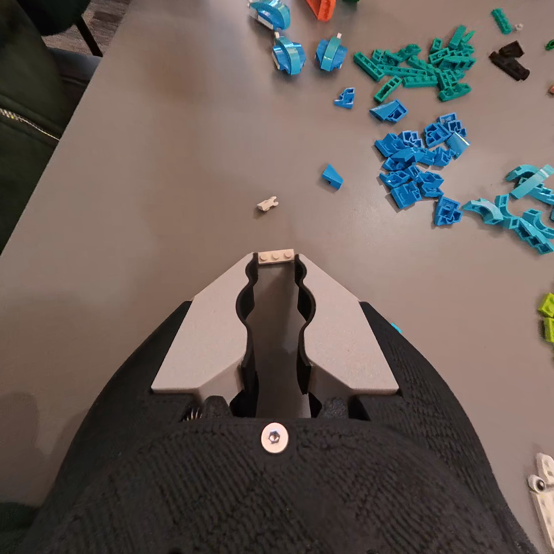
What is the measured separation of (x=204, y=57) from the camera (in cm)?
19.7

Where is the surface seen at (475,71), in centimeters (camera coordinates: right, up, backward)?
(19.0, 19.7, -22.3)

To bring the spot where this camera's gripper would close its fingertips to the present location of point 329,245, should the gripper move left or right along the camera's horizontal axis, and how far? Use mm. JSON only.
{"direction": "right", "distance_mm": 37}

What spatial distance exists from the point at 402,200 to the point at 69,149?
0.243 meters

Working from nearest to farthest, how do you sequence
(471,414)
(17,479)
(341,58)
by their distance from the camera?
(17,479)
(471,414)
(341,58)

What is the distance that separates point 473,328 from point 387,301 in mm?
61

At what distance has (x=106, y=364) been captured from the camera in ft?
0.432

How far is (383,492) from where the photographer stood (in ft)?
0.140

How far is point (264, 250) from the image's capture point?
15.8cm

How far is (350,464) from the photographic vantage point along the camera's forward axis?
0.151ft

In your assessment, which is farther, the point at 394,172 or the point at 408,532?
the point at 394,172

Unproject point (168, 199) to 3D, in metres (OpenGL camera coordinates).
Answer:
(-0.075, 0.054, -0.161)

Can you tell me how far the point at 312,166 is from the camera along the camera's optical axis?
0.588 ft

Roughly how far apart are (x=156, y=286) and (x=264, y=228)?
7.9cm

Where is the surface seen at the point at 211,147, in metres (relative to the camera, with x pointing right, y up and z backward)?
(-0.049, 0.097, -0.175)

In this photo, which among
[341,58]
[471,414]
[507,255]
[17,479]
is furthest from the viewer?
[341,58]

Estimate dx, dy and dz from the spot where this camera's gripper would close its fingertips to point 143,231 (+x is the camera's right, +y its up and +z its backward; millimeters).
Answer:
(-88, 17, 0)

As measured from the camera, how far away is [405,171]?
0.180m

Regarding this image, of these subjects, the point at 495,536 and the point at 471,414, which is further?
the point at 471,414

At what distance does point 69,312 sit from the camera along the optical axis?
0.137 meters

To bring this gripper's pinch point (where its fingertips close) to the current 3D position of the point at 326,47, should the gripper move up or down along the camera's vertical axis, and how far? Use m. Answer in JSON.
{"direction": "up", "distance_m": 0.180}

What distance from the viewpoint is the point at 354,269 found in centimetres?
16.1

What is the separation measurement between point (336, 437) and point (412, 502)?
15 millimetres

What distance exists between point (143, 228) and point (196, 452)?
14.5 cm

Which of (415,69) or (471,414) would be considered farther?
(415,69)

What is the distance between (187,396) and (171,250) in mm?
112

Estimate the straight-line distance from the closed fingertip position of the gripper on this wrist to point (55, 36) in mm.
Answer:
1726
